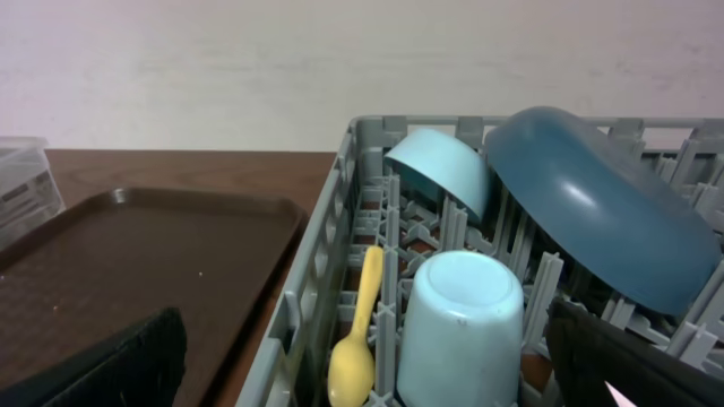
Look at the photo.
Input: what depth is the surface at 329,222 at
[inches]
Output: 11.7
Input: Of the surface at 678,289 and the surface at 691,23, which sits deeper in the scene?
Output: surface at 691,23
Input: does the camera sit more than 16 inches from the surface at 371,74
Output: Yes.
Input: Order the surface at 42,23 and the surface at 227,341 by distance to the camera: which is closest?
Output: surface at 227,341
Input: How far does the surface at 123,282 lie from the point of view of this shot in inches?
Output: 14.1
